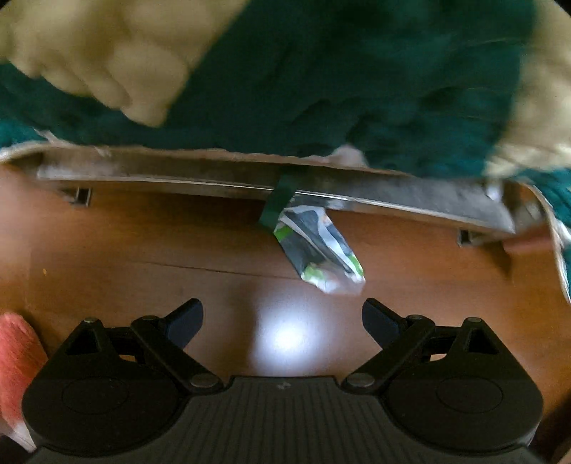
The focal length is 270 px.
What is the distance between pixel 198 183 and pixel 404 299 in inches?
11.02

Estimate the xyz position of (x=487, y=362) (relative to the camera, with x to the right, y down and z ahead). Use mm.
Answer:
(57, 35, 52)

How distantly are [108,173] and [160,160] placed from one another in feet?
0.167

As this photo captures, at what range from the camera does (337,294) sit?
1.020ft

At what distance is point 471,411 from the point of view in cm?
3.8

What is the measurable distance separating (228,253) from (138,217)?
0.124m

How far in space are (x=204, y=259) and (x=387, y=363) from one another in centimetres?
26.1

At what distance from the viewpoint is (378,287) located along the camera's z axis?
0.316m

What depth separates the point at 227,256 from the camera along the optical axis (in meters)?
0.303

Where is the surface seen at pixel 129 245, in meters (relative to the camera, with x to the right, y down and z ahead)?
(-0.189, 0.008, 0.287)

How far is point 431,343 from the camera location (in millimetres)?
85

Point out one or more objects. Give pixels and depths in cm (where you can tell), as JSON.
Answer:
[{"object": "slipper", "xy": [14, 361]}, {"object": "green strap", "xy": [277, 205], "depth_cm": 21.3}, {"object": "bed rail", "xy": [393, 196], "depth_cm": 22.0}]

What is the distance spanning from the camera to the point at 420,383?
0.172ft

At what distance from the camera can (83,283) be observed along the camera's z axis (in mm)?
272

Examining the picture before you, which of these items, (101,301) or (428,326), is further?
(101,301)

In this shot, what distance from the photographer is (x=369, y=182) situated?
0.220 meters

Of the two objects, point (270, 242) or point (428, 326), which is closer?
point (428, 326)

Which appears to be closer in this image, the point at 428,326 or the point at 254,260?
the point at 428,326
